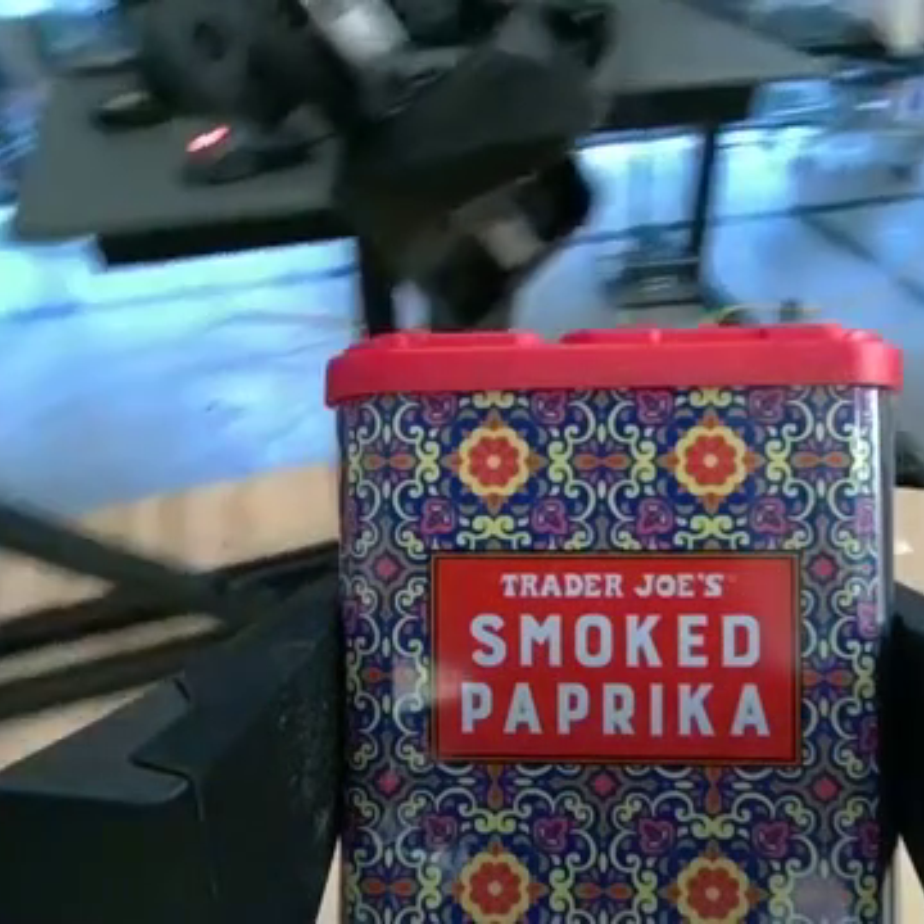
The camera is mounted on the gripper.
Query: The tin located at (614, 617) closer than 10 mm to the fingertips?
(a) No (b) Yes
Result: a
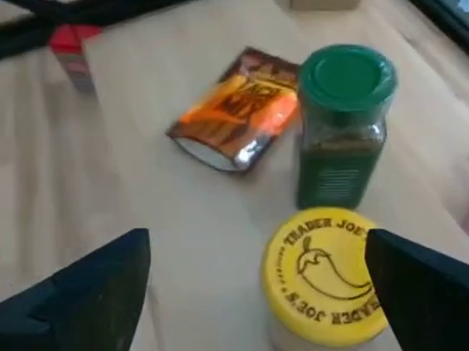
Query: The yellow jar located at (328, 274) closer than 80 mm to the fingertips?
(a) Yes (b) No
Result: a
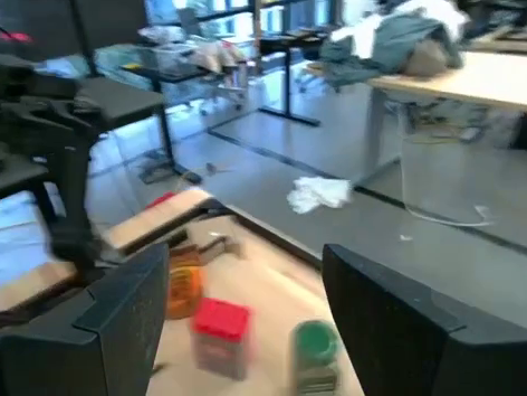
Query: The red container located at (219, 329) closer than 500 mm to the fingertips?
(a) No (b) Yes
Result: b
